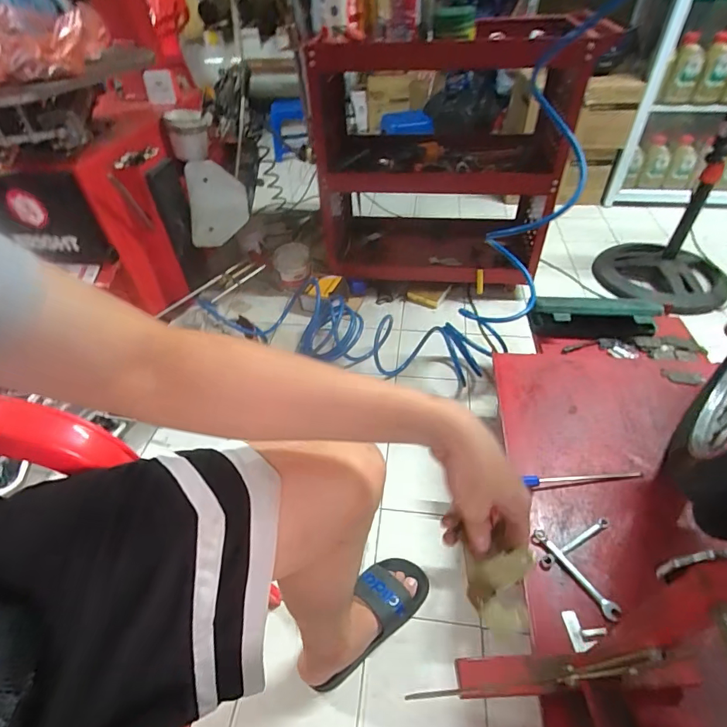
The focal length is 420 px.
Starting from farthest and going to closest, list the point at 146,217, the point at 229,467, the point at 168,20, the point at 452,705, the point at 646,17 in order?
the point at 168,20 → the point at 646,17 → the point at 146,217 → the point at 452,705 → the point at 229,467

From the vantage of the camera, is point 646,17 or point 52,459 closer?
point 52,459

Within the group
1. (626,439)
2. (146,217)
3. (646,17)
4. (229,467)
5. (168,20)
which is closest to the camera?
(229,467)

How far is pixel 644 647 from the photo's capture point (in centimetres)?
37.1

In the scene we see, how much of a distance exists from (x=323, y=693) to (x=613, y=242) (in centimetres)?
155.9

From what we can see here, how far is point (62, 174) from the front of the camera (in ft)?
3.226

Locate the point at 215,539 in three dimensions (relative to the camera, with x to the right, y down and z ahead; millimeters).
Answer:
(-124, 147, 354)

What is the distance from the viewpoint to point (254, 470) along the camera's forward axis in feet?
1.234

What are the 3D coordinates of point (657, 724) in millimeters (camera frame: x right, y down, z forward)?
(352, 433, 508)

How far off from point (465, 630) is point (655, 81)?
162.1 centimetres

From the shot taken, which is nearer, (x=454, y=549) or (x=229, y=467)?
(x=229, y=467)

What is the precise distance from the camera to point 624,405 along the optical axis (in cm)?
83.7

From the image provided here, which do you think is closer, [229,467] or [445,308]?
[229,467]

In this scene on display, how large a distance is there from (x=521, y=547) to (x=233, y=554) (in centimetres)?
24.3

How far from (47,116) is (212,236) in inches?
17.24

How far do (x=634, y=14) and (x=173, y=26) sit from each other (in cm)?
201.1

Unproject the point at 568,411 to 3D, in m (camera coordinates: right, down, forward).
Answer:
(0.405, 0.094, 0.838)

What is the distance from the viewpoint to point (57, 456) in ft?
1.327

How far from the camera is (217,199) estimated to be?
122.4 cm

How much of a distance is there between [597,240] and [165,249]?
56.40 inches

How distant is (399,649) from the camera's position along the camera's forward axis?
0.731 m

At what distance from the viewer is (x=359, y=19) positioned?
3.181 feet

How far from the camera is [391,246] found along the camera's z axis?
152.7 centimetres
